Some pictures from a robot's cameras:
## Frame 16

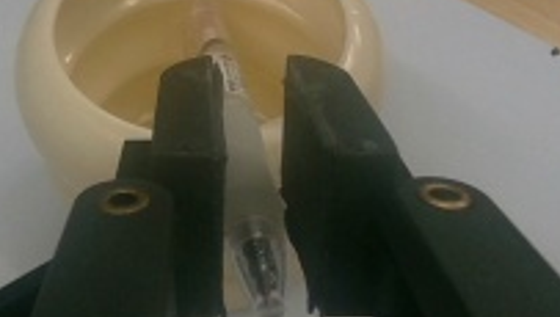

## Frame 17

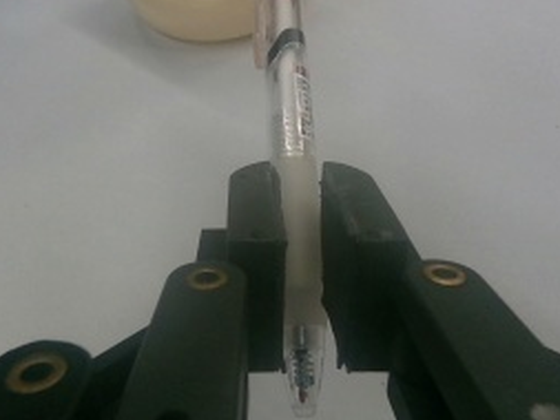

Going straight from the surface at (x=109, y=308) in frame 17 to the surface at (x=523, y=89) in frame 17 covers 21.7cm.
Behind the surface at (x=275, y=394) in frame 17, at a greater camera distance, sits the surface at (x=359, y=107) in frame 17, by 7.7cm.
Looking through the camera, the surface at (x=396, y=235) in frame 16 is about 7.5cm away.
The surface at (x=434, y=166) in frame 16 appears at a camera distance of 26.3cm.
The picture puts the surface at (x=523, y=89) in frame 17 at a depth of 24.1cm.
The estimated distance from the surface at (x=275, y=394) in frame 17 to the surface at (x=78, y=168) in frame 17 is 13.3cm.
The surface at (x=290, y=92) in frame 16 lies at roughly 9.8cm from the camera.
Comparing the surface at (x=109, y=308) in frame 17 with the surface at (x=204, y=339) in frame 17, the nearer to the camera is the surface at (x=204, y=339) in frame 17.
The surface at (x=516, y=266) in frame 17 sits 18.3cm from the camera.
